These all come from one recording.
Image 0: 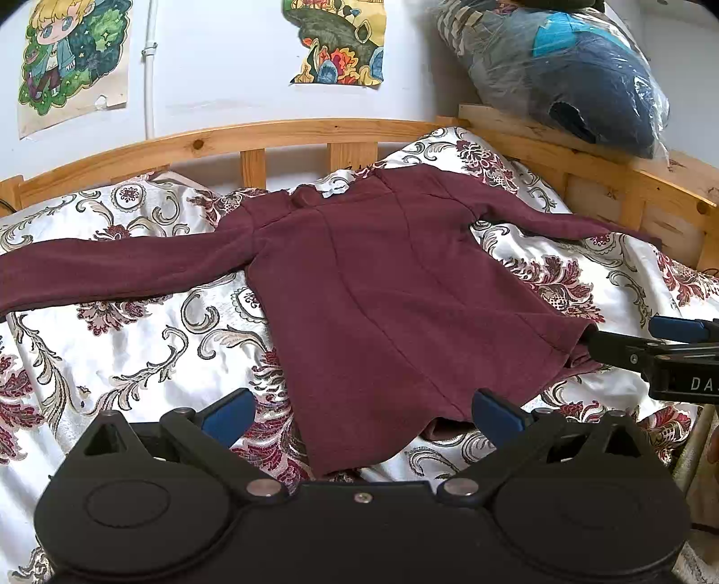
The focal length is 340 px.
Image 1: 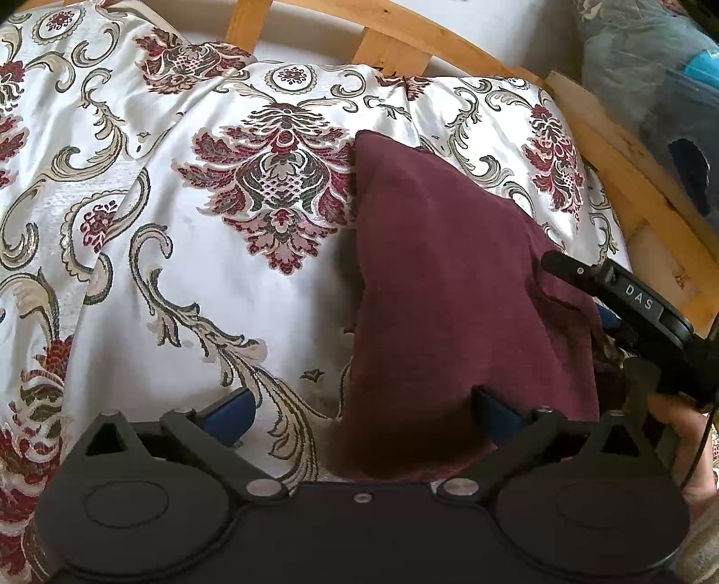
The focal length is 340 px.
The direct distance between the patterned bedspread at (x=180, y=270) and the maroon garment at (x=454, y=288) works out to 0.16 m.
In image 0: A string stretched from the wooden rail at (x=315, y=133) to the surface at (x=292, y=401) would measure 0.56 m.
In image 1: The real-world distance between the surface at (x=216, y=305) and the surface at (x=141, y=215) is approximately 0.08 m.
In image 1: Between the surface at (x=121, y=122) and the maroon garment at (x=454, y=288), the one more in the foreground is the maroon garment at (x=454, y=288).
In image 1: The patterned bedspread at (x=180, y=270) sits 0.18 m from the camera.
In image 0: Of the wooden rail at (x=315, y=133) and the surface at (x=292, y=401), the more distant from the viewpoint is the wooden rail at (x=315, y=133).
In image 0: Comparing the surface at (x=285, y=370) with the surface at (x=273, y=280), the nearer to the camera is the surface at (x=285, y=370).
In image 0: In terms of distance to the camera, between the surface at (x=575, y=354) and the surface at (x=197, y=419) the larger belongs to the surface at (x=575, y=354).
